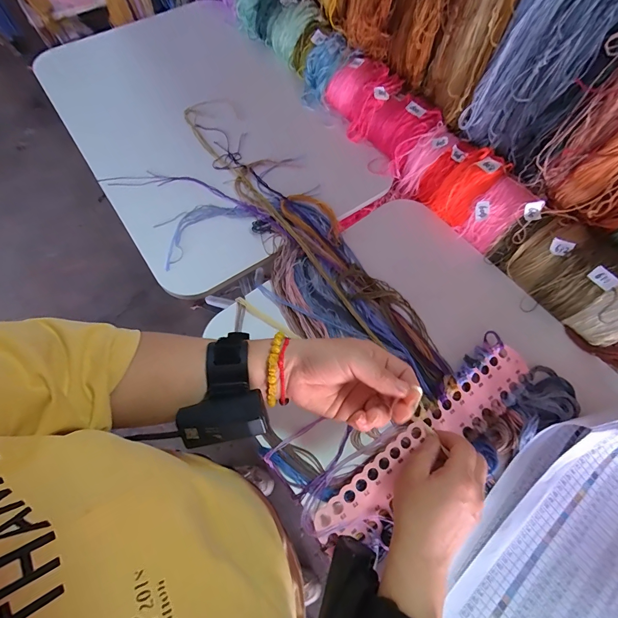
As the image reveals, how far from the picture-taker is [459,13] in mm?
391

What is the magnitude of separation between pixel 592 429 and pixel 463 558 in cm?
18.8

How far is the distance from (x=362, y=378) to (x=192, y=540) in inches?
6.27

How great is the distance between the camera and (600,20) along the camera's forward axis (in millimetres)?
308

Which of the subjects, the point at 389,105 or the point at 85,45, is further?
the point at 85,45

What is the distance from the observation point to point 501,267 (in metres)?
0.460

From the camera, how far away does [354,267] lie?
44.3 centimetres

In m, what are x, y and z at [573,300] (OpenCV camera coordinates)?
(0.311, -0.011, 0.404)

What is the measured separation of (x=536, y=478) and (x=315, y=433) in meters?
0.233

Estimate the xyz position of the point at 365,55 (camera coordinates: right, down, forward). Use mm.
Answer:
(84, -375, 507)

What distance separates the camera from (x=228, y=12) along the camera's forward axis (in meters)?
0.642

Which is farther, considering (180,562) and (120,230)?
(120,230)

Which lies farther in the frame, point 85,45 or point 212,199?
point 85,45

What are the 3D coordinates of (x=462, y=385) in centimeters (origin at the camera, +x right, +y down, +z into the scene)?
(17.1, 8.5, 38.1)

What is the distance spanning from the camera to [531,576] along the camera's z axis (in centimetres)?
33.0

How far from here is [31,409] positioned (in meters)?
0.217

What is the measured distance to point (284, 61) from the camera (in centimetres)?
57.9

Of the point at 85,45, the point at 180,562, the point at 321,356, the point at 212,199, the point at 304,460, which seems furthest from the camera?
the point at 85,45

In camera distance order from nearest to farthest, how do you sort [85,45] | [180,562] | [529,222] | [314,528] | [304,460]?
[180,562] → [314,528] → [304,460] → [529,222] → [85,45]

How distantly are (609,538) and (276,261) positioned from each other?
1.524 ft

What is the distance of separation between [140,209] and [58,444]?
0.357m

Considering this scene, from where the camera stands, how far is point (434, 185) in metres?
0.475

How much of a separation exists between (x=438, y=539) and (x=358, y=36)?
63.0 centimetres
